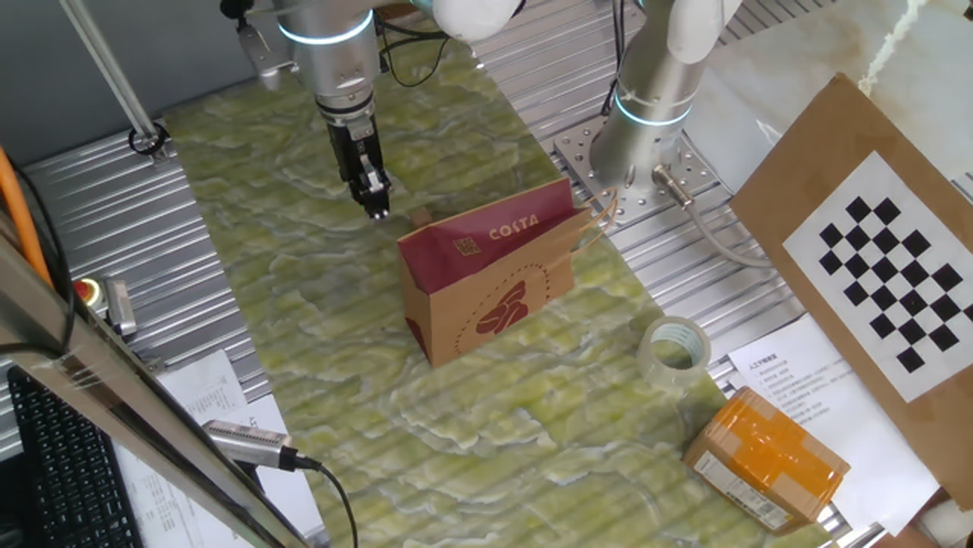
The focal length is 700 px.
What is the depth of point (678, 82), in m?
1.041
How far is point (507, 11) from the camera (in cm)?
69.2
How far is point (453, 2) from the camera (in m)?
0.653
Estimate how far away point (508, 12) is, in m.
0.695
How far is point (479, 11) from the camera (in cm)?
67.1
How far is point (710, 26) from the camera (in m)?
0.954
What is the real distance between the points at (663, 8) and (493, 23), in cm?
35.0
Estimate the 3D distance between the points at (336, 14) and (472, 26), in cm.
14.2
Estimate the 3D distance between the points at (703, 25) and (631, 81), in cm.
15.5
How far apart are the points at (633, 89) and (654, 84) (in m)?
0.041
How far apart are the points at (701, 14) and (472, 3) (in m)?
0.404
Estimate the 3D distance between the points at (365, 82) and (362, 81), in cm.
0.5
